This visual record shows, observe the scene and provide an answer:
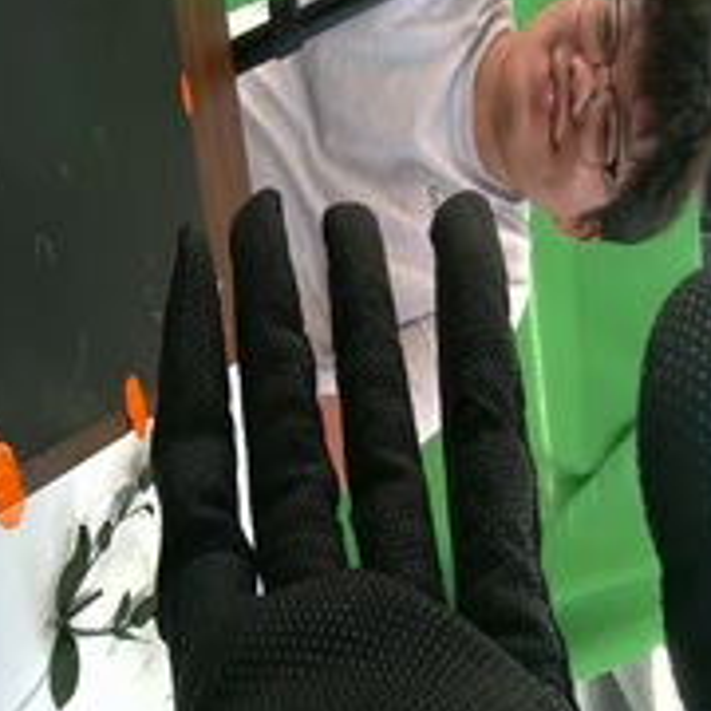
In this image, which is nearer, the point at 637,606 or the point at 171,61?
the point at 171,61

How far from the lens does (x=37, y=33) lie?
200 mm

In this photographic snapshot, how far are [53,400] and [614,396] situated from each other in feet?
4.930

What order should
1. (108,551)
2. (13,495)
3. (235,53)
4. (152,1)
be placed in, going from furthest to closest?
1. (235,53)
2. (152,1)
3. (108,551)
4. (13,495)

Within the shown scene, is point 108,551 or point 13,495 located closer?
point 13,495

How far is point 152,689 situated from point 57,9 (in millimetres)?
193

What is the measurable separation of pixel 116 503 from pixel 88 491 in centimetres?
1.8

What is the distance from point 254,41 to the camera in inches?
18.51

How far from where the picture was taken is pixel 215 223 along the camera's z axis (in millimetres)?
369

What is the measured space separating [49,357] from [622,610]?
5.256ft

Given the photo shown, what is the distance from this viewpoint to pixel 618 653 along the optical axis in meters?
1.379

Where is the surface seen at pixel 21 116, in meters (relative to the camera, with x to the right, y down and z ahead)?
(-0.139, -0.056, 0.186)

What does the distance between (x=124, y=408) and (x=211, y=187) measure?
0.564 feet

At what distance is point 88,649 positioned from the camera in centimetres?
18.5

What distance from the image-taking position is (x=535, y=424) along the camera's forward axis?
1.404 meters

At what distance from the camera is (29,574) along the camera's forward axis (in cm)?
16.3

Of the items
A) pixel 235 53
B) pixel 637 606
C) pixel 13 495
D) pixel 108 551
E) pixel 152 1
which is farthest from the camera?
pixel 637 606

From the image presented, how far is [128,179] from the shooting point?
255 mm

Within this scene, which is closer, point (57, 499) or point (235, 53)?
point (57, 499)

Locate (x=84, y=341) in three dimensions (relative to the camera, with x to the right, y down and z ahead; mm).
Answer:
(-126, -4, 206)

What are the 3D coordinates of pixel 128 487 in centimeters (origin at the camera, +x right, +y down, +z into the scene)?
(-11.5, 3.8, 22.4)

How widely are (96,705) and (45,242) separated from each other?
4.46 inches

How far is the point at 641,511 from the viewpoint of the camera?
1.366 metres
